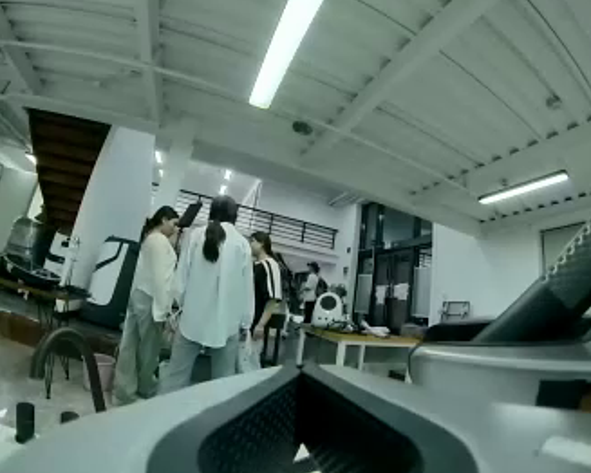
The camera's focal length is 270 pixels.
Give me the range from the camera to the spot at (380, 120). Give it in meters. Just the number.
2.65
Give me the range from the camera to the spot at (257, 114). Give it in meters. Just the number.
2.84
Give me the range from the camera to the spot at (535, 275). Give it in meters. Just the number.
3.76
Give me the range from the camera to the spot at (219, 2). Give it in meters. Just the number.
1.56
